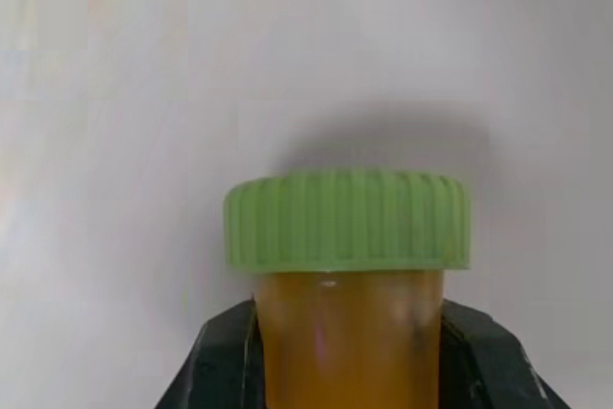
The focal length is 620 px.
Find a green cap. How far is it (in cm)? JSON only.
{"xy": [348, 220], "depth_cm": 7.5}
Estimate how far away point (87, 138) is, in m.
0.104
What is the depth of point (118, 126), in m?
0.103
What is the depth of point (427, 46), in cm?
10.0
